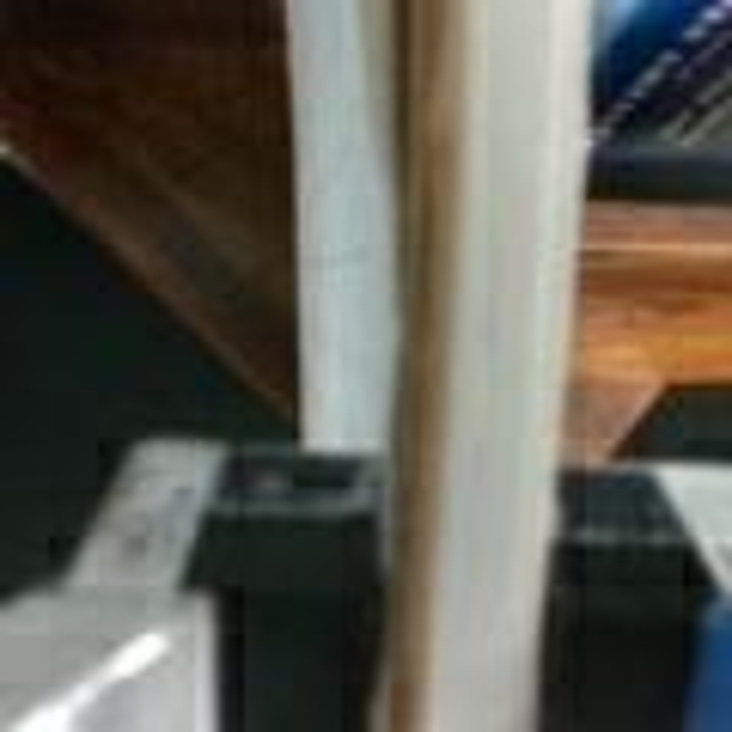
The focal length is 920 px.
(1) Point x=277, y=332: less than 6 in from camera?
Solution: No
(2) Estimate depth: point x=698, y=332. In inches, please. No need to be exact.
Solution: 12 in
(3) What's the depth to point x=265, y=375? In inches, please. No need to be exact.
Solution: 14 in
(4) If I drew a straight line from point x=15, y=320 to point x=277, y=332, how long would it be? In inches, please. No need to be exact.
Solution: 12 in
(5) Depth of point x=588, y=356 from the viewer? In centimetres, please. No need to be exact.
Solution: 35 cm
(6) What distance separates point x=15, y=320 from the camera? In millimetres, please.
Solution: 599 mm
